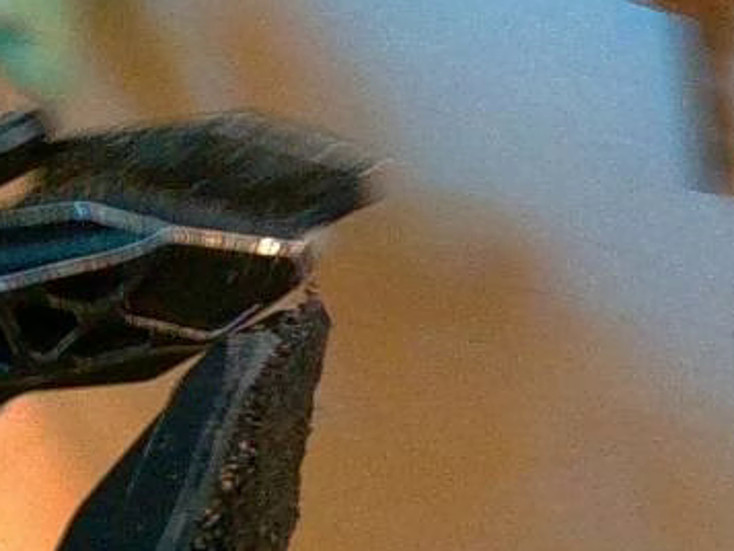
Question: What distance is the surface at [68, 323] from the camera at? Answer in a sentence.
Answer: From the viewpoint of this photo, the surface at [68, 323] is 4.5 inches away.

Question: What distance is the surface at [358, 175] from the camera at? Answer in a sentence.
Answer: From the viewpoint of this photo, the surface at [358, 175] is 4.2 inches away.

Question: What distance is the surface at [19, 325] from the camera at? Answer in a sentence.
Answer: From the viewpoint of this photo, the surface at [19, 325] is 4.5 inches away.

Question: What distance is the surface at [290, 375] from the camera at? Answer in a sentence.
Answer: From the viewpoint of this photo, the surface at [290, 375] is 3.7 inches away.

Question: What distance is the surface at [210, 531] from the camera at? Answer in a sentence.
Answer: From the viewpoint of this photo, the surface at [210, 531] is 3.0 inches away.

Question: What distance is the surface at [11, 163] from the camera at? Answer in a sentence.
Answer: From the viewpoint of this photo, the surface at [11, 163] is 5.4 inches away.

